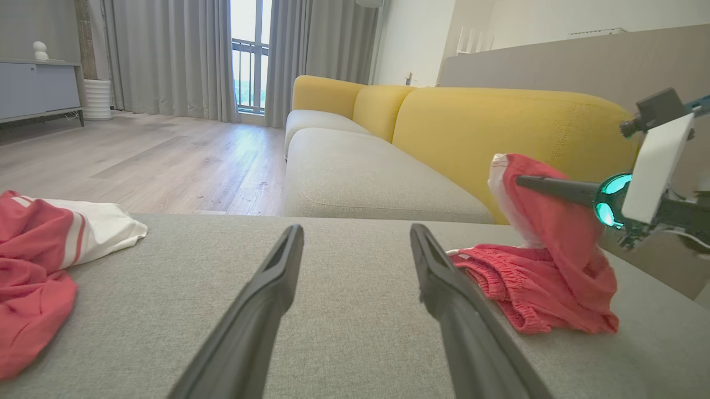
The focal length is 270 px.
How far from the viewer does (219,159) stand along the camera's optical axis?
1.917m

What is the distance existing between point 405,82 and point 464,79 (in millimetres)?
897

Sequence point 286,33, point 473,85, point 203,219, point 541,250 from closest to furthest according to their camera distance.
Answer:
point 541,250 < point 203,219 < point 473,85 < point 286,33

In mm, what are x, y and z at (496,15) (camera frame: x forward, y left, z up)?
(1670, -901, 1254)

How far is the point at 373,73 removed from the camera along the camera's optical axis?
331.9 cm

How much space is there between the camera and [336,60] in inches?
132.81

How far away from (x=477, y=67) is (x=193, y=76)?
3204 mm

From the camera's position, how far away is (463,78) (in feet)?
5.115

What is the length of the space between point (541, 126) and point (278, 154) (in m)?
2.004

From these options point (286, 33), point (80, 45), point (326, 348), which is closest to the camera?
point (326, 348)

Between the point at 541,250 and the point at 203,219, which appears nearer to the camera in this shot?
the point at 541,250

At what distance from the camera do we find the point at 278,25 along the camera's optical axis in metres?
3.119

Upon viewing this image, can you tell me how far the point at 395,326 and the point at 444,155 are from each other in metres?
0.969

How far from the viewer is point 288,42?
125.95 inches

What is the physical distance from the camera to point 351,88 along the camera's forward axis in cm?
267.0

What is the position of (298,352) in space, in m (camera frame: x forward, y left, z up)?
(0.210, 0.045, -0.111)

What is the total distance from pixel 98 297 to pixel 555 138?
34.61 inches

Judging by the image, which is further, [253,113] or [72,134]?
[253,113]

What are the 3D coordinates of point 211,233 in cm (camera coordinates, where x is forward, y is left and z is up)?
(35.5, 19.0, -2.8)

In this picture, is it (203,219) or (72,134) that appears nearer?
(203,219)

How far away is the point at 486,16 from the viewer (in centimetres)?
169.2

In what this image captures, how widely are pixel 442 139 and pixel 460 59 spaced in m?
0.818

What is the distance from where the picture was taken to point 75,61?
2.355 metres
